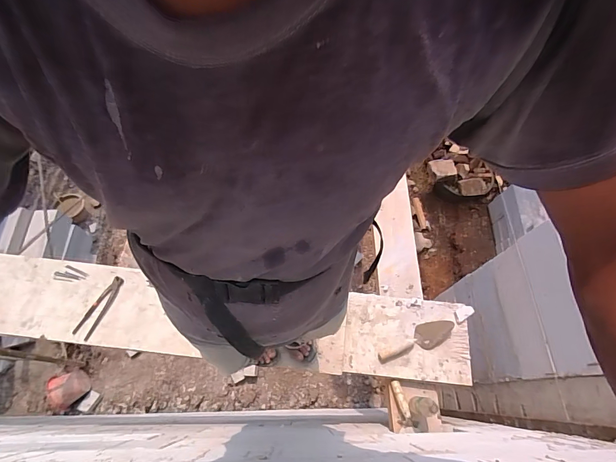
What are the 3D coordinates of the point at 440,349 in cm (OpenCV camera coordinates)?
(53.5, 47.9, 140.7)

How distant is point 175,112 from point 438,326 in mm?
1439

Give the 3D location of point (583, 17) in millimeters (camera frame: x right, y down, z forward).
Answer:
(140, -109, 178)

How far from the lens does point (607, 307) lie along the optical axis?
0.919 feet

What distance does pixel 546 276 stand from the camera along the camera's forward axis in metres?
1.23

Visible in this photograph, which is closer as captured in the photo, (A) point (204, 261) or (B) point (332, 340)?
(A) point (204, 261)

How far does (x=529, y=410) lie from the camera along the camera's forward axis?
1.33 meters

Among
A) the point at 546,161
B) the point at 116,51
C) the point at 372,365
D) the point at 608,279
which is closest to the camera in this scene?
the point at 116,51

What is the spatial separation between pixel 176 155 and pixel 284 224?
0.325 ft

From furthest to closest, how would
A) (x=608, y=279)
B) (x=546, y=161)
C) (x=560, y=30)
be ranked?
1. (x=608, y=279)
2. (x=546, y=161)
3. (x=560, y=30)

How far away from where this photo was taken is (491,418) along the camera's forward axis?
5.084ft

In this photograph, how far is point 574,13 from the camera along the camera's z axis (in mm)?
177

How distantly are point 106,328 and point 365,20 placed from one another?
1.52m

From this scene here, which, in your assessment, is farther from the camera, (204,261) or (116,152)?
(204,261)

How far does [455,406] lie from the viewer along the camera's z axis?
1972 mm

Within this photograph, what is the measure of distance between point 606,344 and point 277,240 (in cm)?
28.0

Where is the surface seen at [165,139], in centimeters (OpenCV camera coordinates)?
(-7.9, -5.1, 19.5)

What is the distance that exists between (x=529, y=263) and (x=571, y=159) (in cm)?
126.9

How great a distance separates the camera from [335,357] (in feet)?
4.34

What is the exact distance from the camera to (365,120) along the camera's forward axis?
203 mm

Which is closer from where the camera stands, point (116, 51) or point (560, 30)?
point (116, 51)

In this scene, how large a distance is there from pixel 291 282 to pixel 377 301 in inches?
46.64

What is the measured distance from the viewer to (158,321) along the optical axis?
1.37 metres
